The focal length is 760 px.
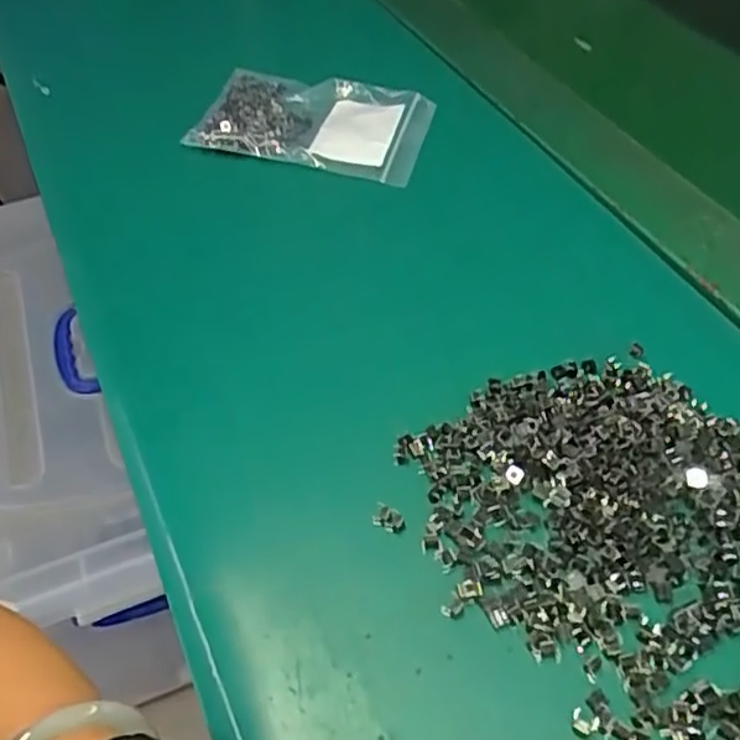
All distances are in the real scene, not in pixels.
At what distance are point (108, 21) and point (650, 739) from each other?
31.74 inches

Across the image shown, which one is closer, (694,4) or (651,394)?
(651,394)

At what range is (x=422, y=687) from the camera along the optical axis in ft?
0.918

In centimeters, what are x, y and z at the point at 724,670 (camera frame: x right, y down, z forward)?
(12.9, 10.9, 27.6)

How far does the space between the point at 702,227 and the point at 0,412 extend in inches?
32.67

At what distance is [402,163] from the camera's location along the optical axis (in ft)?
1.617

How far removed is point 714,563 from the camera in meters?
0.302

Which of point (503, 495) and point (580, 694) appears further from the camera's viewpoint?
point (503, 495)

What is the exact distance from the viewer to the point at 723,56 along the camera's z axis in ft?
3.617

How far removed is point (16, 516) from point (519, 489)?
600 mm

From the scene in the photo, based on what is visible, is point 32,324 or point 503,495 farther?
point 32,324

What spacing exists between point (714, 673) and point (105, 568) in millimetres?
573

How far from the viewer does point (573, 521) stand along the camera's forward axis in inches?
12.39

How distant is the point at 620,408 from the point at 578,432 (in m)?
0.024

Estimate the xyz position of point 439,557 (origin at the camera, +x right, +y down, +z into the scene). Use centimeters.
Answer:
(2.9, 7.7, 31.1)

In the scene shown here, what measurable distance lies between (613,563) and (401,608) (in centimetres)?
8.6

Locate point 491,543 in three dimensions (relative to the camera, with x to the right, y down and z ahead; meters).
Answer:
(0.050, 0.071, 0.312)

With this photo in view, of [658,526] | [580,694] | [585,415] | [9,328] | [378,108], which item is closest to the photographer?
[580,694]

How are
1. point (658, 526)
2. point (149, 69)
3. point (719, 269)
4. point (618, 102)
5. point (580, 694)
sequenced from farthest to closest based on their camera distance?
point (618, 102) > point (149, 69) > point (719, 269) > point (658, 526) > point (580, 694)

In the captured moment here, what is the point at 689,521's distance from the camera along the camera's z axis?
0.311 m

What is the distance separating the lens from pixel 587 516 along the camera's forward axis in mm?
315

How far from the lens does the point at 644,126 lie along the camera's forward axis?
114.0cm

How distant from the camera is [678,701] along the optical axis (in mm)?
268
